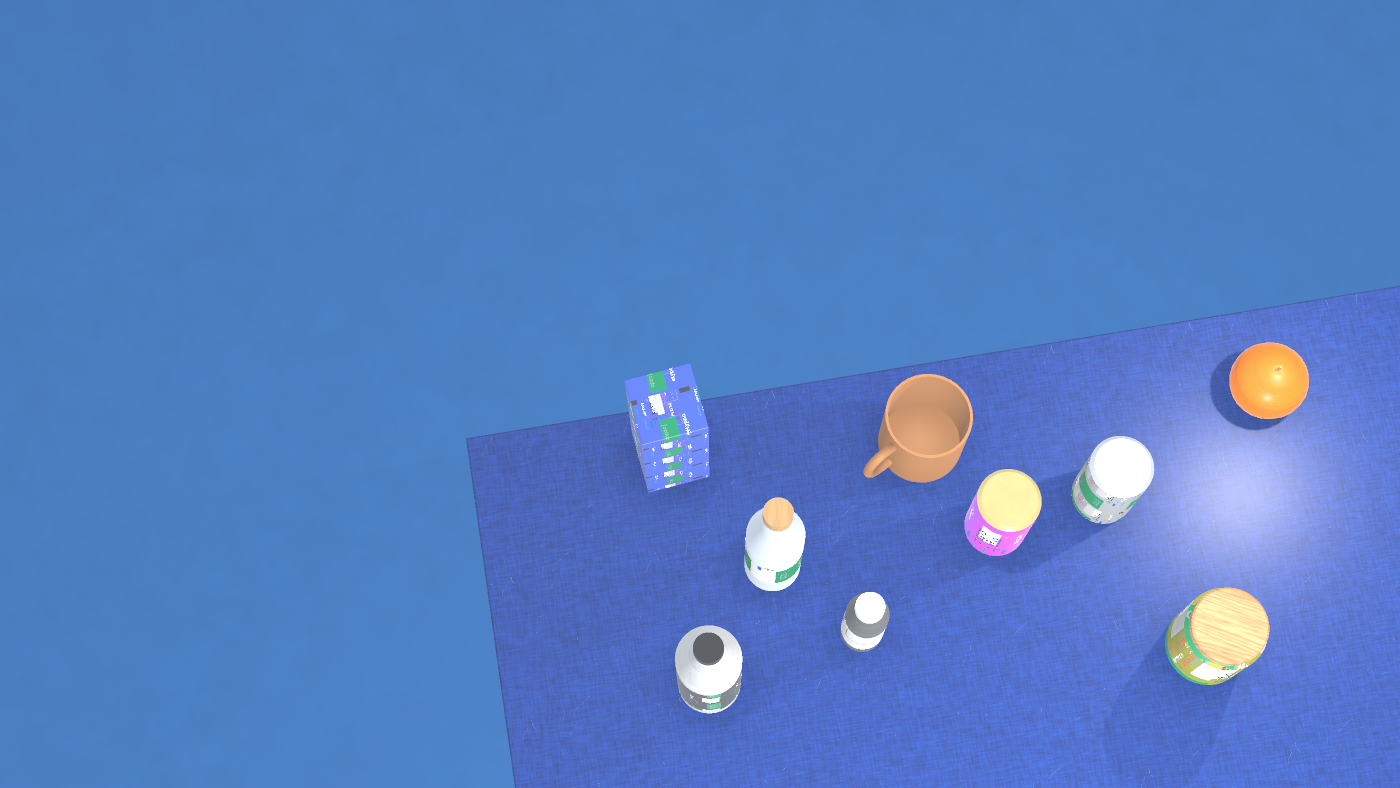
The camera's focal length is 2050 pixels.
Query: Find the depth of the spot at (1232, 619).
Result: It's roughly 206 centimetres from the lens.
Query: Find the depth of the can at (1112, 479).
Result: It's roughly 210 centimetres from the lens.
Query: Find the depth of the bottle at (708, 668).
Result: It's roughly 199 centimetres from the lens.
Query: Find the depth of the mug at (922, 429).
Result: It's roughly 224 centimetres from the lens.
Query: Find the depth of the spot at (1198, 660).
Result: It's roughly 207 centimetres from the lens.
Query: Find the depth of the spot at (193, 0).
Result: It's roughly 341 centimetres from the lens.
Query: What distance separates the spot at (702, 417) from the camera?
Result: Somewhere near 205 centimetres.
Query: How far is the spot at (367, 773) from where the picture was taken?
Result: About 304 centimetres.
